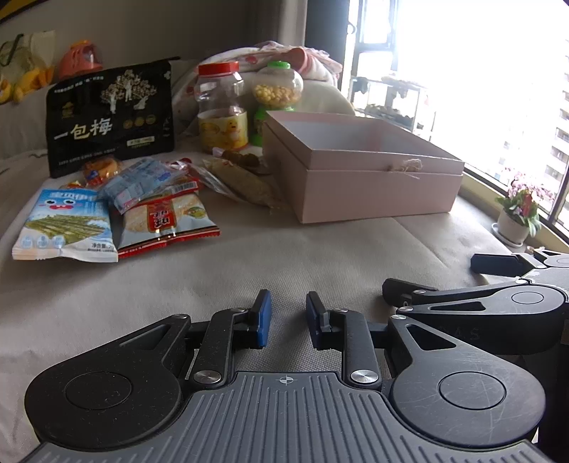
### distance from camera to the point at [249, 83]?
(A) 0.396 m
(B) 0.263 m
(A) 0.396 m

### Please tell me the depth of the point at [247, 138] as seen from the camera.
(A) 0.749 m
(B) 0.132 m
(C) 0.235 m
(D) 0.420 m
(D) 0.420 m

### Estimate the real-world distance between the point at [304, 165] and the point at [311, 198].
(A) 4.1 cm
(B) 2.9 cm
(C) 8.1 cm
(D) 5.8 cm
(B) 2.9 cm

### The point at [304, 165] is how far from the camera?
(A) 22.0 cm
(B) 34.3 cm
(A) 22.0 cm

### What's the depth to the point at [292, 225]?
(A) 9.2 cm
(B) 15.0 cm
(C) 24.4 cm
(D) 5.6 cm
(C) 24.4 cm

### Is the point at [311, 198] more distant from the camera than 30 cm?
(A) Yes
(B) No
(B) No

